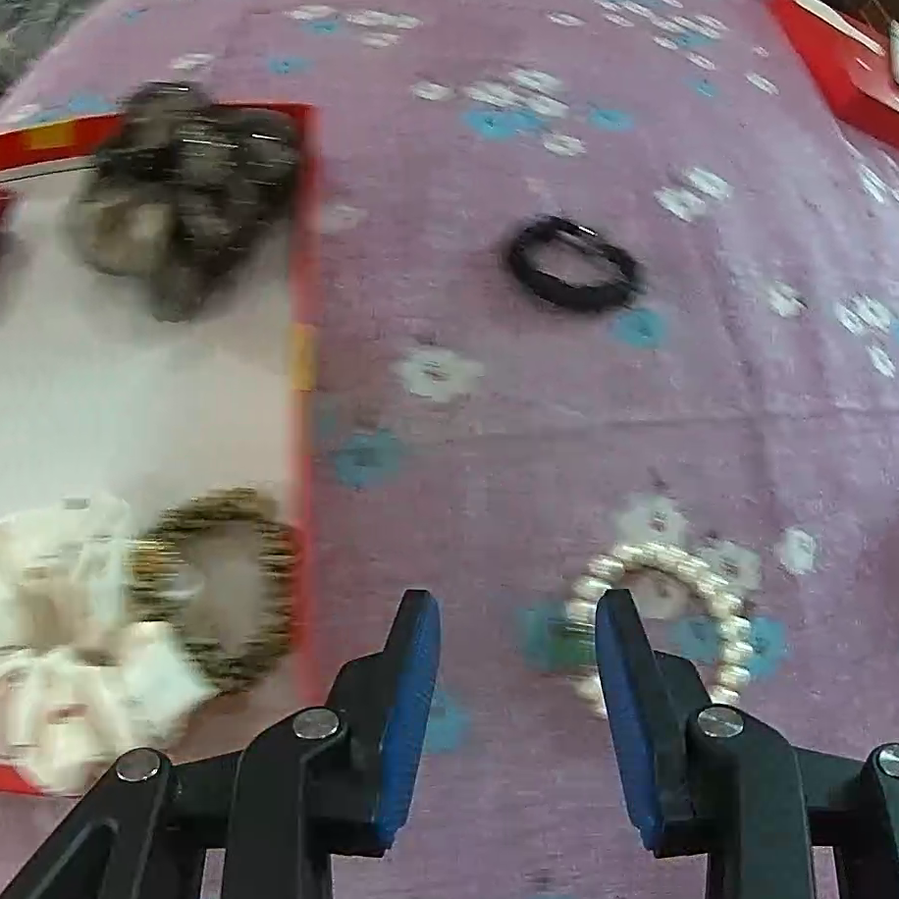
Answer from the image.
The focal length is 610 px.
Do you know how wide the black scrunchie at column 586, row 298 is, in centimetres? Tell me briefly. Around 5.7 cm across.
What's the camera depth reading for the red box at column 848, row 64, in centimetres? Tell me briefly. Close to 39.3 cm.
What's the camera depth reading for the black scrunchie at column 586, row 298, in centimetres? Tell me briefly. It's about 24.3 cm away.
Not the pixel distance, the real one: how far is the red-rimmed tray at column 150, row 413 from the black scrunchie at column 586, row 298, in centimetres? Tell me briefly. Just about 17.4 cm.
